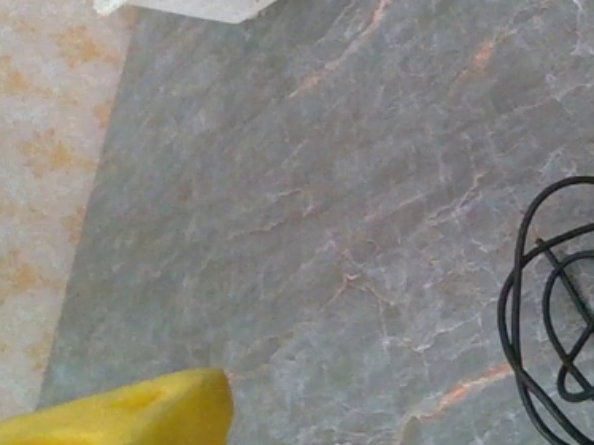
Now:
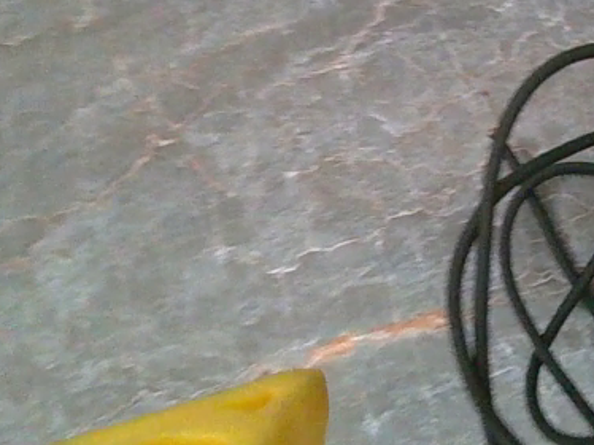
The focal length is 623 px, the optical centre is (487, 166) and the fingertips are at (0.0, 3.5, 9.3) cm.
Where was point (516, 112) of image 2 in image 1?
[531, 216]
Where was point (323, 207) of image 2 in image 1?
[446, 303]
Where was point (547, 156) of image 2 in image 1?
[550, 241]
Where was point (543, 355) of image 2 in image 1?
[569, 366]
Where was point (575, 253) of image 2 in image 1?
[591, 308]
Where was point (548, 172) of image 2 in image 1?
[568, 258]
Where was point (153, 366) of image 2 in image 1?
[343, 425]
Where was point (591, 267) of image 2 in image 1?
out of view
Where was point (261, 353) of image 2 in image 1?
[410, 405]
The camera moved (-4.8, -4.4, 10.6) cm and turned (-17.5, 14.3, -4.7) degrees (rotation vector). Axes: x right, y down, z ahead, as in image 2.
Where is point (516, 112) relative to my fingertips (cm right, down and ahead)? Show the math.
In image 1: (531, 216)
Lens distortion: small
With the camera's turn undone = (531, 216) rotated by (17.5, -14.3, 4.7) degrees = (376, 19)
Parallax in x = 376 - 516 = -140 px
Pixels from centre = 376 - 487 = -111 px
Depth = (focal length · move right - pixels from centre · move ahead) / parallax = (623 · (-4.8) - (-111) · 10.6) / (-140) = (-2990.4 - (-1176.6)) / (-140) = -1813.8 / (-140) = 13.0 cm
Right of the camera = (x - centre x) · depth / focal length = (516 - 487) · 13.0 / 623 = 0.6 cm
Down from the camera = (y - centre y) · depth / focal length = (112 - 166) · 13.0 / 623 = -1.1 cm
From the fingertips = (right, down, depth) - fingertips = (0.6, -1.1, 13.0) - (0.0, 3.5, 9.3) = (0.6, -4.6, 3.7) cm
Between the fingers? no
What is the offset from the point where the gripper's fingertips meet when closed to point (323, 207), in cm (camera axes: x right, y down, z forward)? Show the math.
In image 1: (446, 303)
Lens distortion: small
With the camera's turn undone = (446, 303) rotated by (17.5, -14.3, 4.7) degrees = (281, 101)
Parallax in y = 101 - 207 = -106 px
Pixels from centre = 101 - 166 = -65 px
Depth = (focal length · move down - pixels from centre · move ahead) / parallax = (623 · (-4.4) - (-65) · 10.6) / (-106) = (-2741.2 - (-689)) / (-106) = -2052.2 / (-106) = 19.4 cm
Right of the camera = (x - centre x) · depth / focal length = (323 - 487) · 19.4 / 623 = -5.1 cm
Down from the camera = (y - centre y) · depth / focal length = (207 - 166) · 19.4 / 623 = 1.3 cm
From the fingertips = (right, down, depth) - fingertips = (-5.1, 1.3, 19.4) - (0.0, 3.5, 9.3) = (-5.1, -2.2, 10.1) cm
Between the fingers? no
